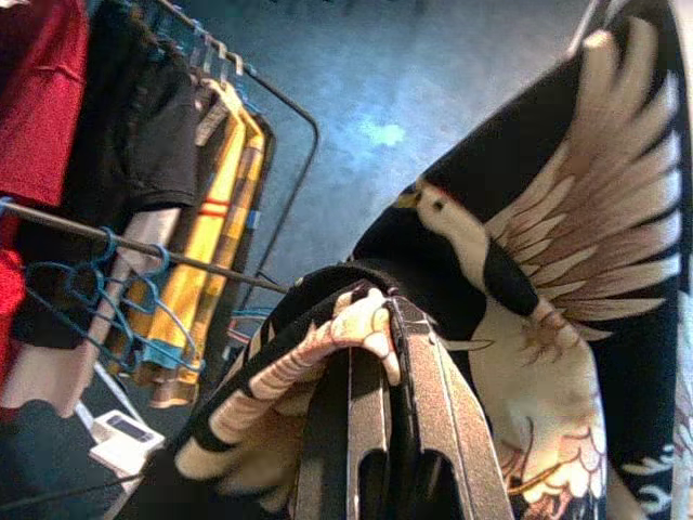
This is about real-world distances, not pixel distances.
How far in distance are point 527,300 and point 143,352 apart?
81.1 centimetres

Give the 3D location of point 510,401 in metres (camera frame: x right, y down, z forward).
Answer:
(0.044, 0.040, 0.117)

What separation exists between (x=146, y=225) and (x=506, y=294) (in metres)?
0.776

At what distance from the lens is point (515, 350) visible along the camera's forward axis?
119mm

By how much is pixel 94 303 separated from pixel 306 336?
78.1cm

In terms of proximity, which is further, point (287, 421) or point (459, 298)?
point (459, 298)

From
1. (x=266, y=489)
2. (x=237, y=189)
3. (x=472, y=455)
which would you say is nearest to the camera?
(x=472, y=455)

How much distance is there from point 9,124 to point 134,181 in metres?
0.185

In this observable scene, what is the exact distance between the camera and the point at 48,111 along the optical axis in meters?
0.645

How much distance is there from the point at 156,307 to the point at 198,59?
52.8cm

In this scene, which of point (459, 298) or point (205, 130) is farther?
point (205, 130)

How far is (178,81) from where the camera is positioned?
78.4cm

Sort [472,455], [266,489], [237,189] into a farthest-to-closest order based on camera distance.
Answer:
[237,189] → [266,489] → [472,455]

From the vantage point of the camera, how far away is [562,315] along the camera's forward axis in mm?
125

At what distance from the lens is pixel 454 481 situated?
0.063 meters

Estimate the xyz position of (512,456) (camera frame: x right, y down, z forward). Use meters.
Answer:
(0.045, 0.054, 0.117)

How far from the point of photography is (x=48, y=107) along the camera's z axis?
645 mm

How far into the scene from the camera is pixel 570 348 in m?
0.121

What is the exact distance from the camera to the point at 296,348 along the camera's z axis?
0.275 ft

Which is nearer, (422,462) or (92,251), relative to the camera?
(422,462)

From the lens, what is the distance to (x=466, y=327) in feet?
0.399

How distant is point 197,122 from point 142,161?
12.9 cm

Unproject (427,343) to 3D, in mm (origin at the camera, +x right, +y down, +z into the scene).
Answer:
(15, 17, 83)
